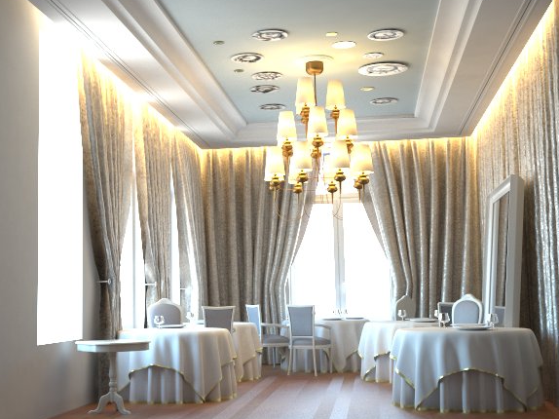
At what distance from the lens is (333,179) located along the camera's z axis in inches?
463

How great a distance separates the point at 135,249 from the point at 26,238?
4512mm

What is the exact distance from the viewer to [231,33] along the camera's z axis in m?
10.2

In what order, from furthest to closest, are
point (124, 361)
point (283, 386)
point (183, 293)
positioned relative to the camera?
point (183, 293)
point (283, 386)
point (124, 361)

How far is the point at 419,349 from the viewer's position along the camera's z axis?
9501 mm

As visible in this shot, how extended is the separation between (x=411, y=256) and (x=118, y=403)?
7.91 metres

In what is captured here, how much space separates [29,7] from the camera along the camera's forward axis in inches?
339

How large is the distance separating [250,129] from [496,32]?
6.57 m

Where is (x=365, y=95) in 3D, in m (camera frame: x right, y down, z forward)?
(1.32, -1.78, 13.57)

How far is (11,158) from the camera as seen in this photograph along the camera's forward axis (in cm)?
803

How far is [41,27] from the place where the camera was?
8.92 meters

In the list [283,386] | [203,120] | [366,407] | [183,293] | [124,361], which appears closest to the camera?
[366,407]

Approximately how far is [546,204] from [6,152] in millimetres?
5880

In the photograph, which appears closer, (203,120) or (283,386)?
(283,386)

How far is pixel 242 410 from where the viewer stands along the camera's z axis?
9.38 m

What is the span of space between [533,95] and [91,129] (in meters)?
5.23

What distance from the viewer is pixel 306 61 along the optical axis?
11394 millimetres

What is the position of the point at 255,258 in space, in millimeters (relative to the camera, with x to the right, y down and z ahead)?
(-451, 914, 16109)

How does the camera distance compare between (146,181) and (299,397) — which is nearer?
(299,397)

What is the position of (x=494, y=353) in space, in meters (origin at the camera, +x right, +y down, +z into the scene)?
(2.22, 1.50, 9.28)

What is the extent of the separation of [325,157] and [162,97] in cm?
247

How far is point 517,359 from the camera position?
9.35 m

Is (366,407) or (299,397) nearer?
(366,407)
